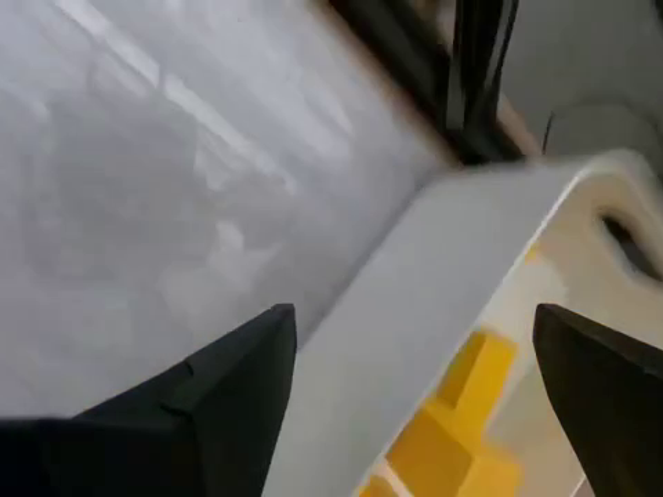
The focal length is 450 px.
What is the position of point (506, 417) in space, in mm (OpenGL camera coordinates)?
(97, -94, -241)

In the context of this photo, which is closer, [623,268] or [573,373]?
[573,373]

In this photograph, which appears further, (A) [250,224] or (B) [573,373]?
(A) [250,224]

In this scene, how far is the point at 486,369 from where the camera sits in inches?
7.21

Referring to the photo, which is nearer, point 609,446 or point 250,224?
point 609,446

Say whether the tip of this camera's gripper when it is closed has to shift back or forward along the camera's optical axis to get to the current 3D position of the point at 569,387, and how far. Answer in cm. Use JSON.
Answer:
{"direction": "back", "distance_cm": 2.2}

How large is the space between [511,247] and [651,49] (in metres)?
1.62

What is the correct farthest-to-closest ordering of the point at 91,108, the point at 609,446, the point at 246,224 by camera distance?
the point at 246,224 > the point at 91,108 > the point at 609,446

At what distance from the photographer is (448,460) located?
172mm

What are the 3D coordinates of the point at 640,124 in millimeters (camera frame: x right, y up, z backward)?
(985, 395, -1352)

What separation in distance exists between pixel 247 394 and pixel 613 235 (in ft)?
0.55

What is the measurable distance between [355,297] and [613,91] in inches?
57.74

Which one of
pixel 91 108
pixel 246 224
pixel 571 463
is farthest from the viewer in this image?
pixel 571 463

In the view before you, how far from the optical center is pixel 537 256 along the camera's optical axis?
231 millimetres

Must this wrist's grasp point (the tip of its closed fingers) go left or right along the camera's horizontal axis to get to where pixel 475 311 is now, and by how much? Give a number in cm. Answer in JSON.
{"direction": "right", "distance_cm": 2.2}

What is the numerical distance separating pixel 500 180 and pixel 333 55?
3.20 inches

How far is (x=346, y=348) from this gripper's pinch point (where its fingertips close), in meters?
0.07

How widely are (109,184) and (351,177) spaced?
0.296 feet

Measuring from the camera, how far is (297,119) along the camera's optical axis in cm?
17.8

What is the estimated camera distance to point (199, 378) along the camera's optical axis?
7.0 cm

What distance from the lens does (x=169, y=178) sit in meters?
0.17

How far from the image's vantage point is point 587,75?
1.24 metres

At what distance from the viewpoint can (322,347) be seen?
18.6 cm

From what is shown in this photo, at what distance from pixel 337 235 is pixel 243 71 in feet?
0.24

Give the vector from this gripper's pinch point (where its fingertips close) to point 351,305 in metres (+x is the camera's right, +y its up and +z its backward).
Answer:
(-0.011, -0.005, -0.081)

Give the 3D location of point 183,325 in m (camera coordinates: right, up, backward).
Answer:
(-0.057, -0.030, -0.180)

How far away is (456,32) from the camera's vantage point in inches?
6.82
